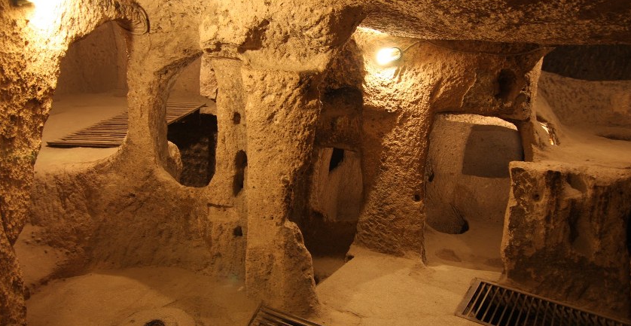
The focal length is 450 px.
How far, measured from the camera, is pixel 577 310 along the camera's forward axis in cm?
387

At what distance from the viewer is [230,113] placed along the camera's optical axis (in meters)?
3.98

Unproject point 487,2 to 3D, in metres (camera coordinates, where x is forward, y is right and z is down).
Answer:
(2.65, 1.02, -0.95)

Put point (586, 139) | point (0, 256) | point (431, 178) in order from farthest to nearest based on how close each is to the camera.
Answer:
point (431, 178), point (586, 139), point (0, 256)

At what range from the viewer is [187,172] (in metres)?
7.84

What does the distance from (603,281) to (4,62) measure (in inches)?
185

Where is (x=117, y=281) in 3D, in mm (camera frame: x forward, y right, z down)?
(4473, -1997, 1189)

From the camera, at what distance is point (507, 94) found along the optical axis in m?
4.59

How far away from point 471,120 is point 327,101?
2814 mm

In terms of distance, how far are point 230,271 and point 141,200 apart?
1204 mm

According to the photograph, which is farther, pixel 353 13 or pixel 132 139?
pixel 132 139

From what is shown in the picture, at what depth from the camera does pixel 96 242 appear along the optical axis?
15.2 feet

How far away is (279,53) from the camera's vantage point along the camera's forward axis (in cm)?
333

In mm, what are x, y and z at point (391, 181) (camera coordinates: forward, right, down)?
(4856, 821, 204)

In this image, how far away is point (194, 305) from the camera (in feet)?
13.3

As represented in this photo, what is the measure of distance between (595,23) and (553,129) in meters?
3.23

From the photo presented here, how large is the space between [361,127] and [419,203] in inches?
41.5

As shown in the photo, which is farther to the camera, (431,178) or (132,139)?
(431,178)

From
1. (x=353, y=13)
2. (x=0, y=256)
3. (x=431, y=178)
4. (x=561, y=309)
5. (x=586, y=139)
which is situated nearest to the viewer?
(x=0, y=256)

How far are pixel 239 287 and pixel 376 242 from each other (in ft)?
5.33

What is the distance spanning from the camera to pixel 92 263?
4.66 meters

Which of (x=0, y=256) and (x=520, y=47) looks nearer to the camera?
(x=0, y=256)

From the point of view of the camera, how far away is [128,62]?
4.44m
